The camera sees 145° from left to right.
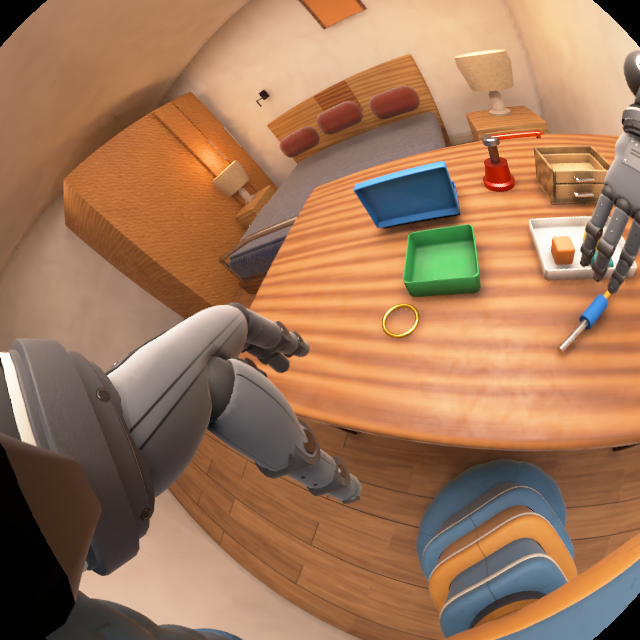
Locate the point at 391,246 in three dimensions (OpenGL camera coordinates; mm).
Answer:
(171, 175, -571)

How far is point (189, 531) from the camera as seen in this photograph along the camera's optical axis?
1.128 m

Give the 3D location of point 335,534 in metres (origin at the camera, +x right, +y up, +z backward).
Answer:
(0.073, -1.012, -0.894)

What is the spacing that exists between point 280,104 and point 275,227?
2.164 m

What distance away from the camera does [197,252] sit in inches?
90.53

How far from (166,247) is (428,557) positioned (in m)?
2.686

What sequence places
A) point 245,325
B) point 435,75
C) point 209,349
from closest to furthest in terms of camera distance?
point 209,349 < point 245,325 < point 435,75

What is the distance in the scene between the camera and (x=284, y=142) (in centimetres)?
226.0

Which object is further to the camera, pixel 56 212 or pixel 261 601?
pixel 56 212

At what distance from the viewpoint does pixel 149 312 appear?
2.872 metres

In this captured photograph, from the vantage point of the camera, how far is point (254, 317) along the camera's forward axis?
142 millimetres

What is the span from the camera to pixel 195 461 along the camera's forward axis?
1651mm

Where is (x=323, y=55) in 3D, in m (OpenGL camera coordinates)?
(0.036, 2.710, -1.578)

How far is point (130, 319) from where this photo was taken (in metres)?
2.648

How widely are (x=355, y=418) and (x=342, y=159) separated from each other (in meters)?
2.355

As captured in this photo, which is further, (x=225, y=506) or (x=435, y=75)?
(x=435, y=75)

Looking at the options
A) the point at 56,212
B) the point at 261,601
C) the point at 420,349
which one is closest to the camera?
the point at 420,349

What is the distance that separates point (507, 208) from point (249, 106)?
3.312 metres

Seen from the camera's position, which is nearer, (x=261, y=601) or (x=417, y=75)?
(x=261, y=601)

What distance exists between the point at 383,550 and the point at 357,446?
1.764 feet

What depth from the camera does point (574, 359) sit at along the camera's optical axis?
0.762 feet

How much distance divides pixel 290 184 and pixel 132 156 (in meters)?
1.703

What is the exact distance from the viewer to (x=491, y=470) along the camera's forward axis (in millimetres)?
607
